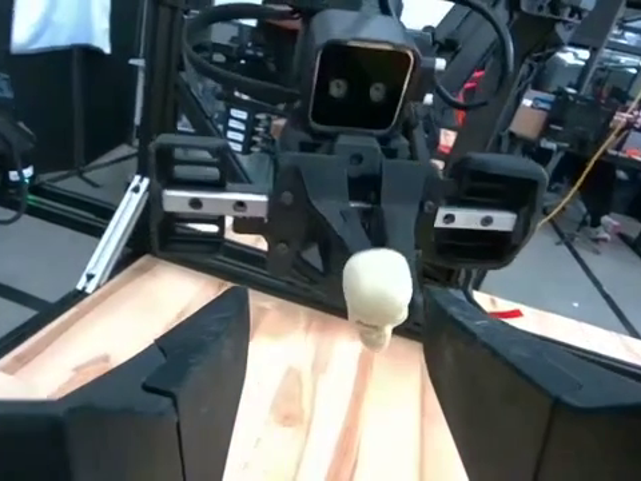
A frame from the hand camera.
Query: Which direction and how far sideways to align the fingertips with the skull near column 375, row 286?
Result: Right 1.1 centimeters
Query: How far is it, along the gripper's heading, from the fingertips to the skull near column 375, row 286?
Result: 2.3 centimeters
